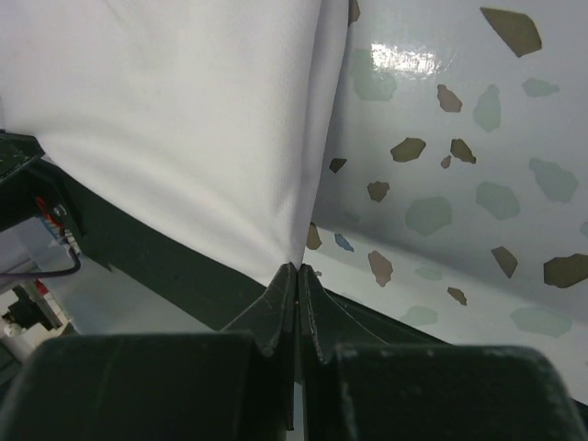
What distance separates the surface at (131, 46) from the camera? In inches, please. Leave out the unit.
6.4
distance the surface at (309, 72) and the surface at (377, 114)
In inches, please. Leave out the unit.
1.2
how about the surface at (377, 114), is it farther than 10 in from the camera
Answer yes or no.
No
Tell me the distance from the viewpoint to the surface at (322, 189). In inches, please. Leave out the unit.
6.6
Where along the depth axis is the surface at (309, 72), counting from the camera? In inches, please. Leave out the unit.
4.7
